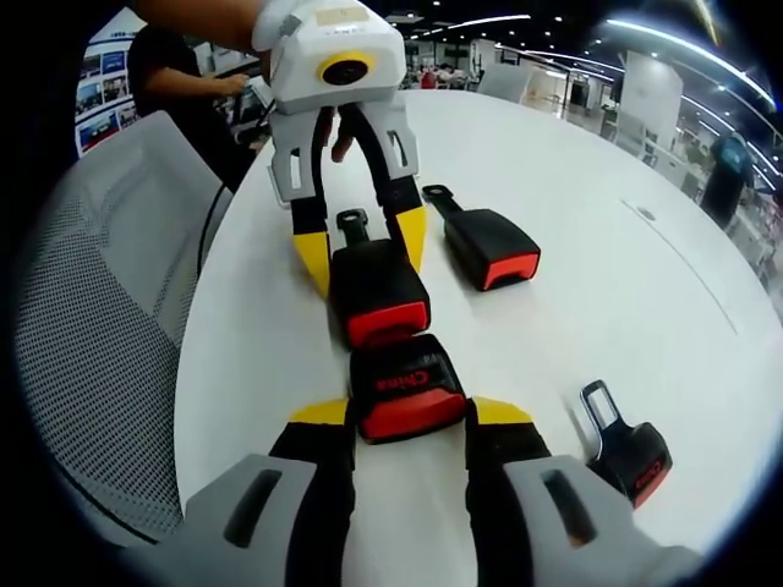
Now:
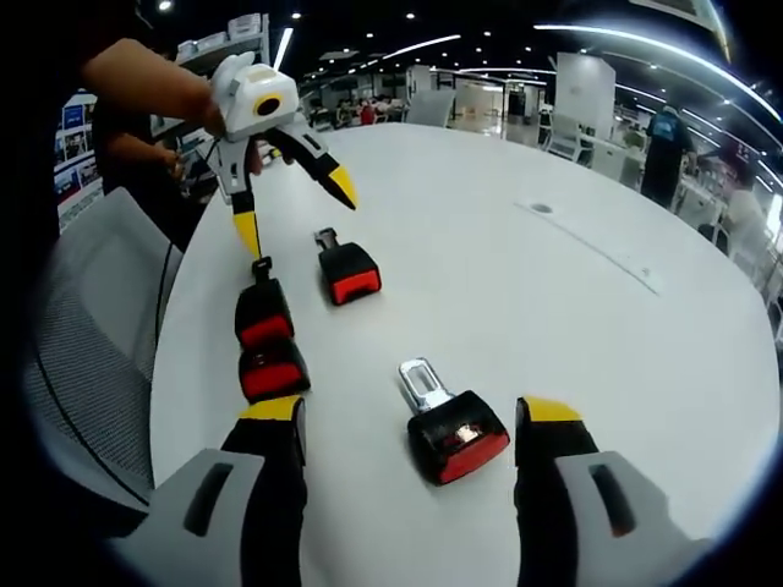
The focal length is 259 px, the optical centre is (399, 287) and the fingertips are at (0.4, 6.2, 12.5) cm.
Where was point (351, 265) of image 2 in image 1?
[509, 244]
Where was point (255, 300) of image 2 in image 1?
[359, 270]
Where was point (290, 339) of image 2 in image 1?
[429, 334]
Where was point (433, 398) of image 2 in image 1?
[615, 429]
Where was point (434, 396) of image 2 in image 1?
[616, 428]
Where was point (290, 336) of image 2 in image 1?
[426, 330]
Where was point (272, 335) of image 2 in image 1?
[404, 326]
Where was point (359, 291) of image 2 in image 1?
[509, 277]
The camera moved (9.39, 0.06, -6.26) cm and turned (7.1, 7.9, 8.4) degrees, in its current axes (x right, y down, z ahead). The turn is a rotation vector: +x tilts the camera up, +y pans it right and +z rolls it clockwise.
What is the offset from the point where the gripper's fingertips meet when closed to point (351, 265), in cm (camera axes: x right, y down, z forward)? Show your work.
In image 1: (509, 244)
Lens distortion: small
Corrected for the turn = (509, 244) rotated by (-7.1, -7.9, -8.4) degrees = (463, 266)
Disparity in x = 463 - 351 = 112 px
Pixels from centre = 463 - 399 = 64 px
Depth = (focal length * move right - pixels from centre * move ahead) / disparity = (259 * 9.39 - 64 * (-6.26)) / 112 = (2432.01 - (-400.64)) / 112 = 2832.65 / 112 = 25.3 cm
Right of the camera = (x - centre x) * depth / focal length = (351 - 399) * 25.3 / 259 = -4.7 cm
Down from the camera = (y - centre y) * depth / focal length = (265 - 287) * 25.3 / 259 = -2.1 cm
From the fingertips = (right, down, depth) - fingertips = (-4.7, -2.1, 25.3) - (0.4, 6.2, 12.5) = (-5.1, -8.3, 12.8) cm
Would closing now pinch that exact spot? no
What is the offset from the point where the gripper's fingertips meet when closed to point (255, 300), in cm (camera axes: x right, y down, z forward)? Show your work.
In image 1: (359, 270)
Lens distortion: too large to triangulate
Estimated depth ≈ 21.2 cm
Right of the camera ≈ -13.3 cm
Down from the camera ≈ 1.2 cm
From the fingertips = (right, down, depth) - fingertips = (-13.3, 1.2, 21.2) - (0.4, 6.2, 12.5) = (-13.7, -5.0, 8.7) cm
Would closing now pinch that exact spot? no
